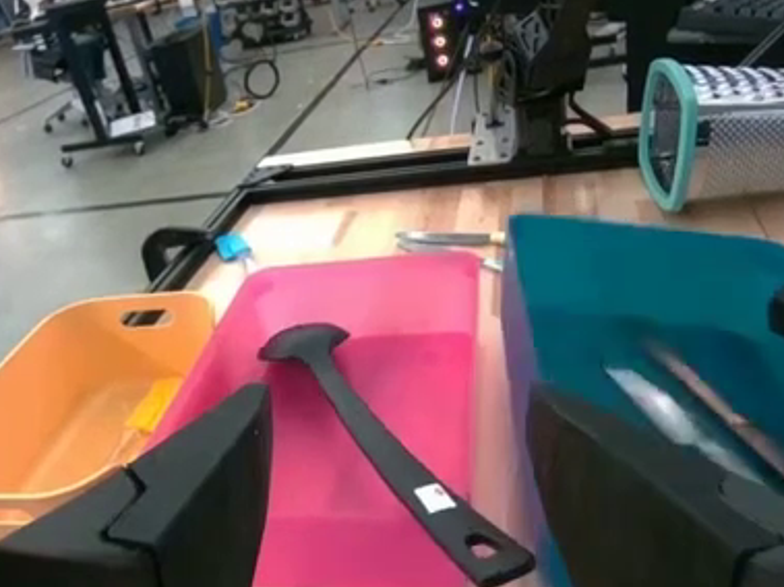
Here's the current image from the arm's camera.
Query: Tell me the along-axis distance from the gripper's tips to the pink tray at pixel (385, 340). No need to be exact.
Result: 38 centimeters
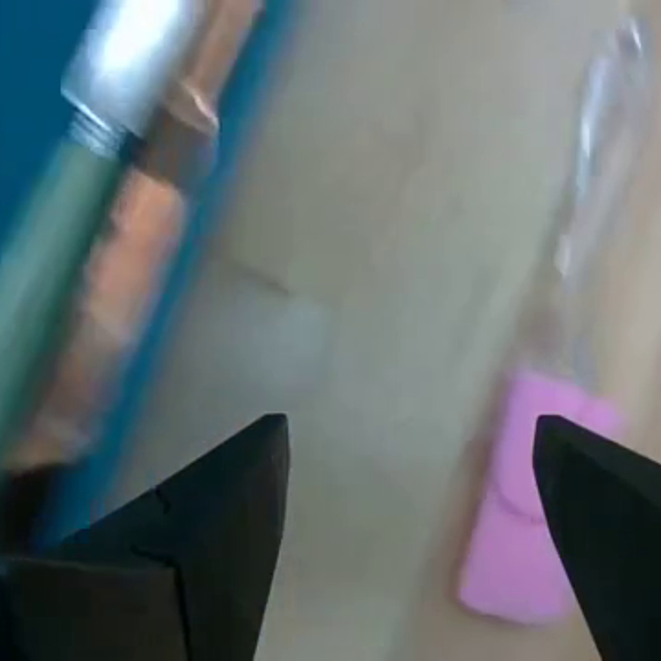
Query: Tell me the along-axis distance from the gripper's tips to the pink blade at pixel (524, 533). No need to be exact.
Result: 4 centimeters
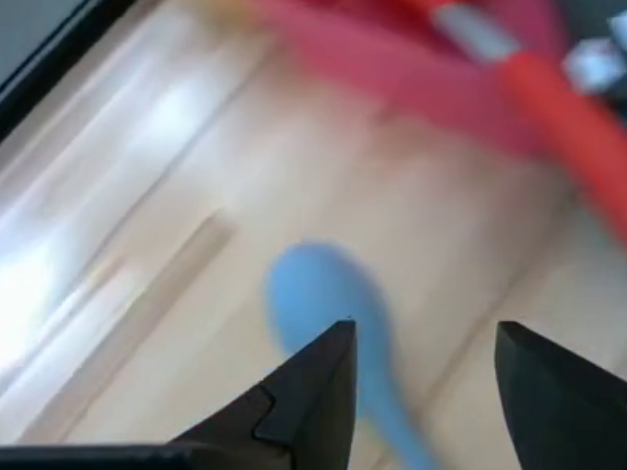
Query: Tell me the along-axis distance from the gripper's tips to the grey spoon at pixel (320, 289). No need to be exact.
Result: 14 centimeters
